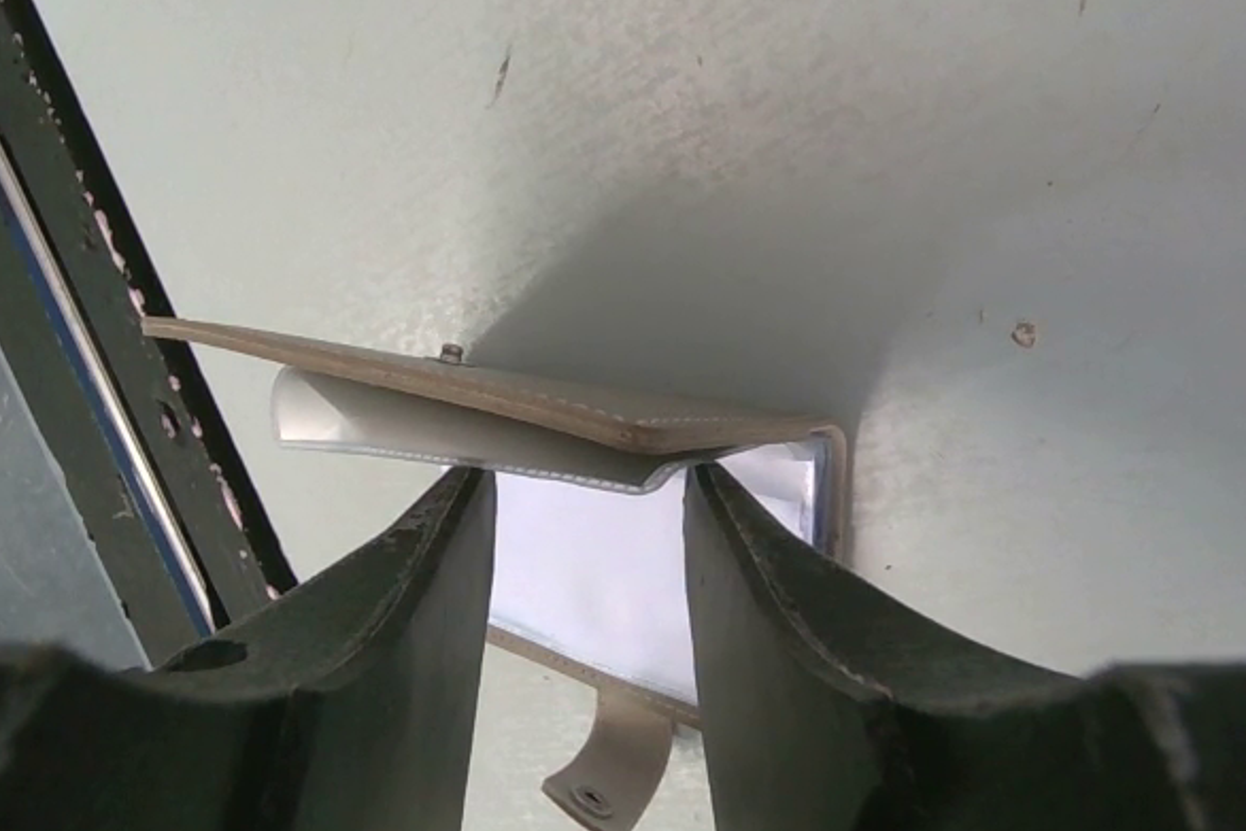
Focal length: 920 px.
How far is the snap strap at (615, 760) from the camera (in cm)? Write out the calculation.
Real size ≈ 3.2 cm
Opposite edges: (578, 822), (648, 706)
Apparent size = √((648 - 578)² + (822 - 706)²) = 135 px
Distance from the camera = focal length · real size / apparent size = 920 · 3.2 / 135 = 21.8 cm
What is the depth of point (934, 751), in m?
0.04
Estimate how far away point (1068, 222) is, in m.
0.14
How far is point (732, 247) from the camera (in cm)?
17.6
